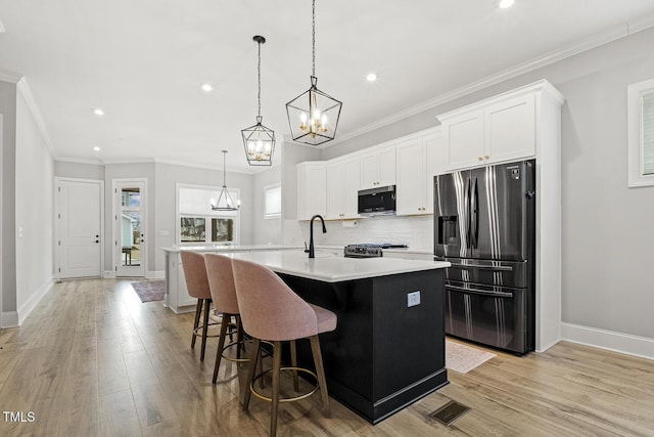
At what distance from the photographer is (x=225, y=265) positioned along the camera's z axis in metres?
2.29

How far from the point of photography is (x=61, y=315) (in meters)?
4.30

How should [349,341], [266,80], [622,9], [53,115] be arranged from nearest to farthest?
[349,341], [622,9], [266,80], [53,115]

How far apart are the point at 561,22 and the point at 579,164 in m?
1.29

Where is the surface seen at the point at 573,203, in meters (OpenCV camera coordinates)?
(2.42, -0.15, 3.23)

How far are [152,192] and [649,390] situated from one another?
8877 millimetres

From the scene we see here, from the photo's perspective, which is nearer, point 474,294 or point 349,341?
point 349,341

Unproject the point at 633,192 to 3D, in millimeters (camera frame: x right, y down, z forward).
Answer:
(2683, -224, 2887)

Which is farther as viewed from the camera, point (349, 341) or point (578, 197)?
point (578, 197)

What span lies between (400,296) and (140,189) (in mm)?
7962

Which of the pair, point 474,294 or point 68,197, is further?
point 68,197

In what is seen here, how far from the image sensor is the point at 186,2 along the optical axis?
2596 mm

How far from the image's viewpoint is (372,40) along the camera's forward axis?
3.12m

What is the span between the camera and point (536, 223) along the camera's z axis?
9.83 feet

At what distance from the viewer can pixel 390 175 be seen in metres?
4.81

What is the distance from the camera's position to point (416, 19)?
9.27ft

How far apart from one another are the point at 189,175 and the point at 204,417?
25.0ft

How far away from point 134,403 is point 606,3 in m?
4.54

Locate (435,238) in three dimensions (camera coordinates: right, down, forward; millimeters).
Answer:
(1187, 223, 3590)

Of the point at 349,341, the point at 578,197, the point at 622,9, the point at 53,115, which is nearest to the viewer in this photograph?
the point at 349,341

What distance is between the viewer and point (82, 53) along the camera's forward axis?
11.0 feet

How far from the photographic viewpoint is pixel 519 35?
304cm

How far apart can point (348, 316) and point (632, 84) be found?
10.6 feet
